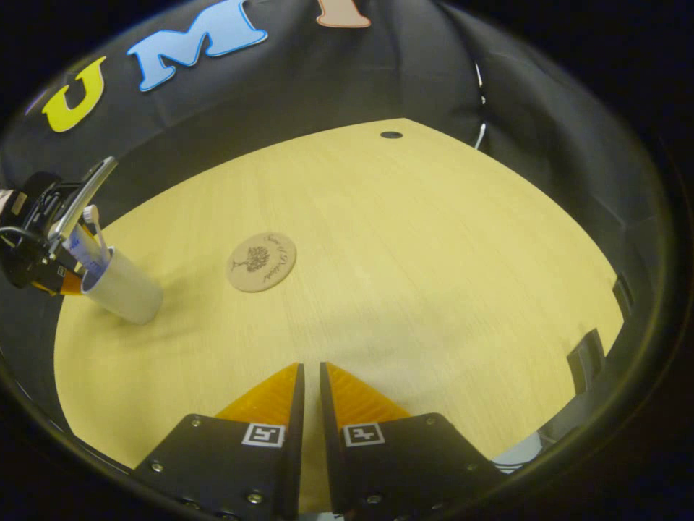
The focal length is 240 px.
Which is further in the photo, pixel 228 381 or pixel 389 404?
pixel 228 381

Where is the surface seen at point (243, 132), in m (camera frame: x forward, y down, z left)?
(0.462, -0.373, 0.246)

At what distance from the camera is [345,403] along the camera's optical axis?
0.313 ft

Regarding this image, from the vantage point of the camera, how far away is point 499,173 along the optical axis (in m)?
0.358

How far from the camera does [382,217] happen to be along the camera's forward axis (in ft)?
0.983

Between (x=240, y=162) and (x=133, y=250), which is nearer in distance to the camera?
(x=133, y=250)

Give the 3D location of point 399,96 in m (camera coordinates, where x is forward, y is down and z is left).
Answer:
(0.501, -0.532, -0.172)

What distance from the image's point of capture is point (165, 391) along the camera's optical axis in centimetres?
15.5

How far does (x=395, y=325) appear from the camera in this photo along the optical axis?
0.661 feet

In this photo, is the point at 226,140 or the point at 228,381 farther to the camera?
the point at 226,140

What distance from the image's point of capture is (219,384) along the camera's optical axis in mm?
168

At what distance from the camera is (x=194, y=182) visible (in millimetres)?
464

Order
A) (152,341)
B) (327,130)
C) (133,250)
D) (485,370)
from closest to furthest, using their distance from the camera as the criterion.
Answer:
(485,370)
(152,341)
(133,250)
(327,130)

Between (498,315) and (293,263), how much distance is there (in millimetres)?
233

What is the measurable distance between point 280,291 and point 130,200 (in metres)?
0.650

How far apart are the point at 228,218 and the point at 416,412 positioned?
15.12 inches

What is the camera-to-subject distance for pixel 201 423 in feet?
0.180

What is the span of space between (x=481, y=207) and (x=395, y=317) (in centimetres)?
23.2

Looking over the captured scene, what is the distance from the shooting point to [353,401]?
0.318 feet

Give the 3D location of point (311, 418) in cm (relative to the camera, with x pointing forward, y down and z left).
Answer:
(14.5, 14.4, 2.3)

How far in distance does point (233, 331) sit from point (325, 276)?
11.9 centimetres

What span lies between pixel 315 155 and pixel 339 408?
1.597ft

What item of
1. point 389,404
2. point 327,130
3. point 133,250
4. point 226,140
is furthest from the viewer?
point 327,130
